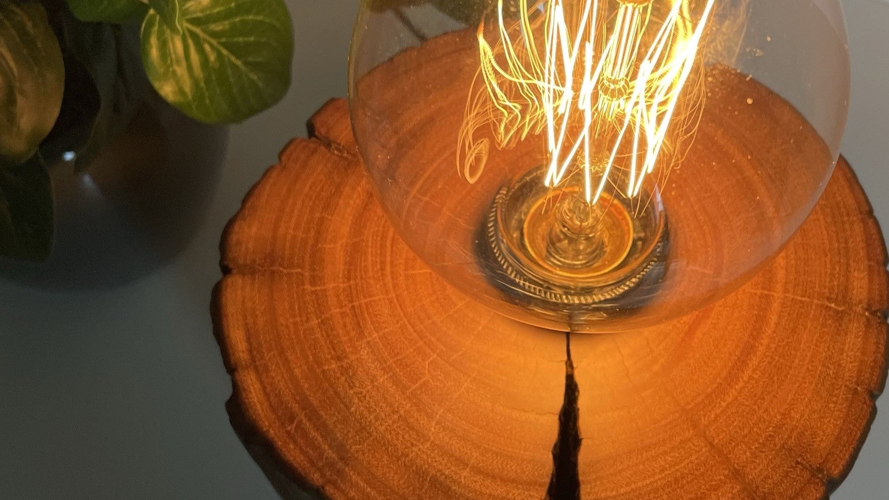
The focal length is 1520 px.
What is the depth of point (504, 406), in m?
0.309
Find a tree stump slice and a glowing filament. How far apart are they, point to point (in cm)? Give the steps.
Tree stump slice: at (539, 424), depth ≈ 30.7 cm
Glowing filament: at (589, 75), depth ≈ 31.3 cm
Difference across the image ≈ 7.2 cm
Depth difference = 31.3 - 30.7 = 0.6 cm
Total distance = √(difference across the image² + depth difference²) = √(7.2² + 0.6²) = 7.2 cm
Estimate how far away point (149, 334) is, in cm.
41.7
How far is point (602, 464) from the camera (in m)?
0.303
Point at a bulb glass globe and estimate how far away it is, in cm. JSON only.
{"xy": [597, 79], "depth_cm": 32.4}
